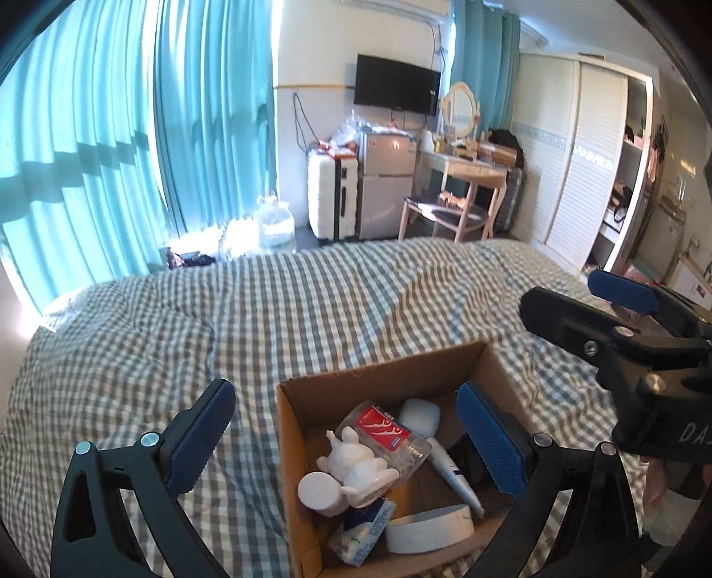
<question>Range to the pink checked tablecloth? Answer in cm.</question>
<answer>Not in this picture.</answer>
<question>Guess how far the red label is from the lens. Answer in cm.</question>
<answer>23.8</answer>
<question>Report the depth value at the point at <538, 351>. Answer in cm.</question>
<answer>37.2</answer>
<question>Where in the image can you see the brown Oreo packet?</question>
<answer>No brown Oreo packet visible.</answer>
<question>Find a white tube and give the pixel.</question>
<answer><453, 476></answer>
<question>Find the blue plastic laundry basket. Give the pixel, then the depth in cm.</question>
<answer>Not found.</answer>
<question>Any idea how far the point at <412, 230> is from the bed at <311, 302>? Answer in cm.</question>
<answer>192.9</answer>
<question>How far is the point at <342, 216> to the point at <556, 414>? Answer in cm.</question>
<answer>175.7</answer>
